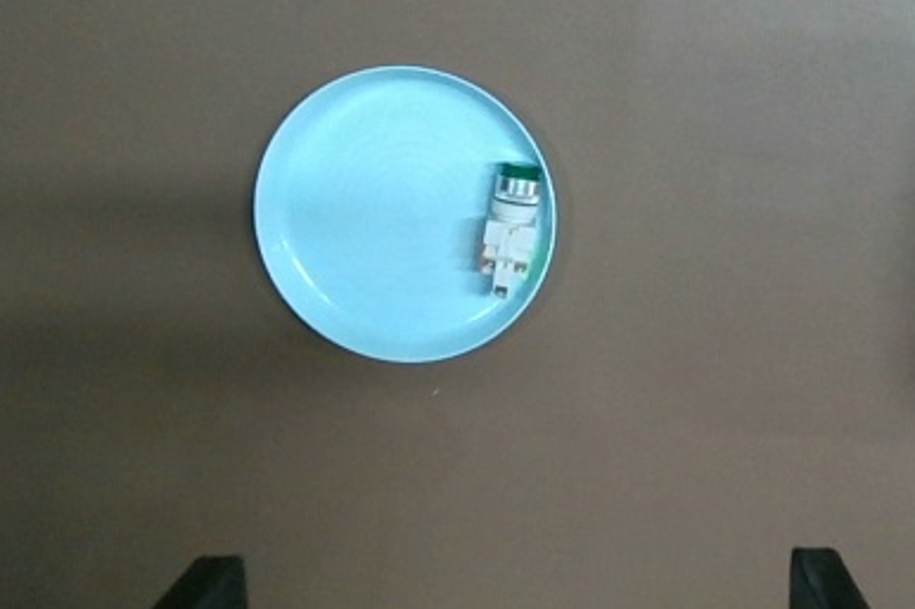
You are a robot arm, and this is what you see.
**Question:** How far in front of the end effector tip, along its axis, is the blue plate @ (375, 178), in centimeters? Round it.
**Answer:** 41

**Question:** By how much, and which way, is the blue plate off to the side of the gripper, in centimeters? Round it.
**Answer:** 12 left

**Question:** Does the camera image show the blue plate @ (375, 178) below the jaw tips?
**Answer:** no

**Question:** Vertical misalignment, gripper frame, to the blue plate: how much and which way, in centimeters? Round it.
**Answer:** 6 up

